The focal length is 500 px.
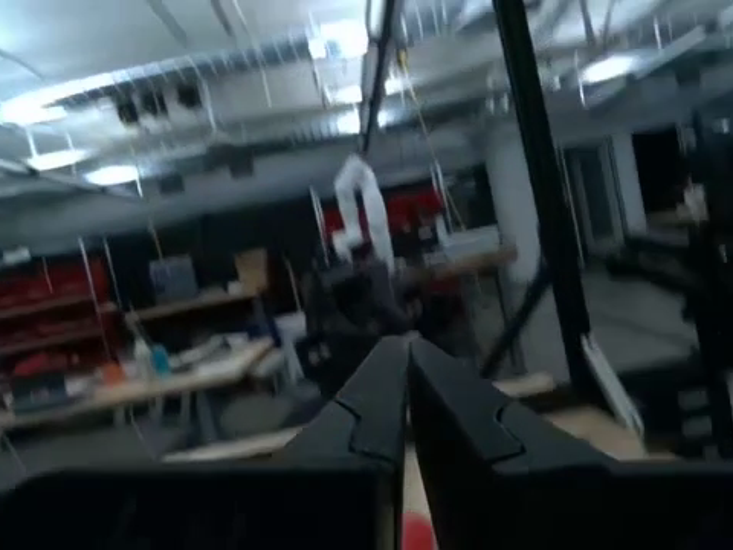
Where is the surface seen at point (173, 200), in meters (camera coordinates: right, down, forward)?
(-1.721, -0.659, 4.377)

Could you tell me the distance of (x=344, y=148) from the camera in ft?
14.846

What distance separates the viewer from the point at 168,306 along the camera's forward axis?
13.486 feet

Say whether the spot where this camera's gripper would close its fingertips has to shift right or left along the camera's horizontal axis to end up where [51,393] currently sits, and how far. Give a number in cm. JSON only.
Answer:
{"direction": "left", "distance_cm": 136.0}

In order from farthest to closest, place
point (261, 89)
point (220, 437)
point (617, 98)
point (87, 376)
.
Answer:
point (617, 98) > point (261, 89) > point (220, 437) > point (87, 376)

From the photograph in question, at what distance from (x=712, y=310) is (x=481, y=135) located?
3823 millimetres

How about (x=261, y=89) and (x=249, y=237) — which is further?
(x=249, y=237)

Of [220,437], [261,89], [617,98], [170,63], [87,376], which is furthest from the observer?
[617,98]

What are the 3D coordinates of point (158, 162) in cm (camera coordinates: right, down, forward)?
(-185.1, -99.6, 436.1)

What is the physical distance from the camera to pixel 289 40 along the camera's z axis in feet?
11.200

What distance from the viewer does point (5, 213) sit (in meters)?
4.177

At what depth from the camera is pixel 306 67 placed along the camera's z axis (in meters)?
3.712

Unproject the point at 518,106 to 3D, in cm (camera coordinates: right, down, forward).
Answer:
(23.4, -26.0, 76.4)

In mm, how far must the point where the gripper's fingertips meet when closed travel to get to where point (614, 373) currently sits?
760

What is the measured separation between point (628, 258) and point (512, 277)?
7.003 feet

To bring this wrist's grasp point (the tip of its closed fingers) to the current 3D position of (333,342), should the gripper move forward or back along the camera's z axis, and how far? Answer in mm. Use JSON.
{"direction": "forward", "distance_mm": 482}

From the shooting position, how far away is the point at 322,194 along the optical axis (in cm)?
452.3

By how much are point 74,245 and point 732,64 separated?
5.835 m

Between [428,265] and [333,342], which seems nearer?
[333,342]

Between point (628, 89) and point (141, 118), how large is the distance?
4.026 meters

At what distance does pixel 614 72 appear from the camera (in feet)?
13.605

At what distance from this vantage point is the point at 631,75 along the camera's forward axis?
13.816ft

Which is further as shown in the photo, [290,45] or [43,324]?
[43,324]

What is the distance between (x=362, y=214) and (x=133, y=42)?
2013 mm

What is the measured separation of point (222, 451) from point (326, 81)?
349.3 centimetres

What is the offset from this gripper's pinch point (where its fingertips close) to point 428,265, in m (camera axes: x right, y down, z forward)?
(0.303, -0.070, 2.406)

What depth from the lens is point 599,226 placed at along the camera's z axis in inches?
165.80
